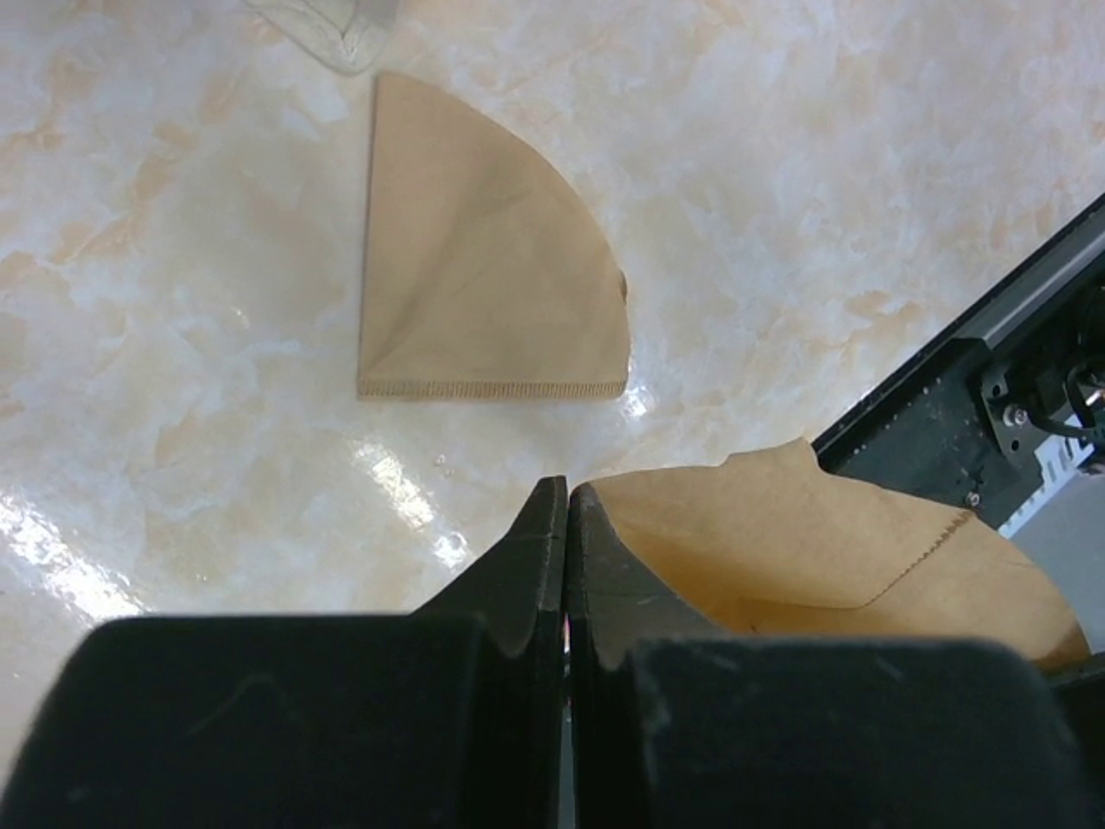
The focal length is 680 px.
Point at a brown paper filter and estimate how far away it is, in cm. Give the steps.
Pixel: (492, 277)
Edges: (494, 395), (496, 124)
Span in pixels = sqrt((496 - 494)^2 + (395 - 124)^2) = 271 px
Physical span ≈ 10.4 cm
Distance from the camera = focal length * physical span / span in pixels = 680 * 10.4 / 271 = 26.1 cm
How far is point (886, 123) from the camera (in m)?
0.326
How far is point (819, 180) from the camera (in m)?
0.318
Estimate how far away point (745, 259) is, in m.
0.310
